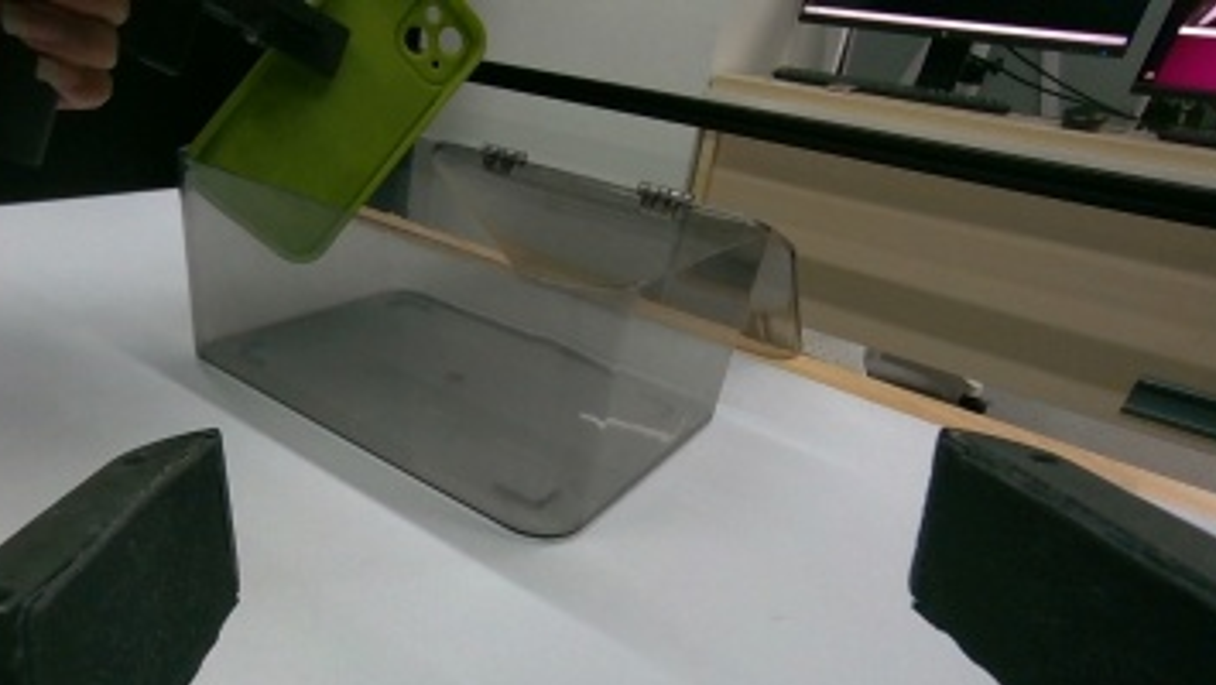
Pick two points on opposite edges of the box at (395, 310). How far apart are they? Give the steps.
Physical size ~ 25.4 cm
Edges: (188, 256), (719, 395)
Apparent size = sqrt((719 - 188)**2 + (395 - 256)**2) = 549 px
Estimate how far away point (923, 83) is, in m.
1.616
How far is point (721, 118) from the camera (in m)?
1.134
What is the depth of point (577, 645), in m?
0.231
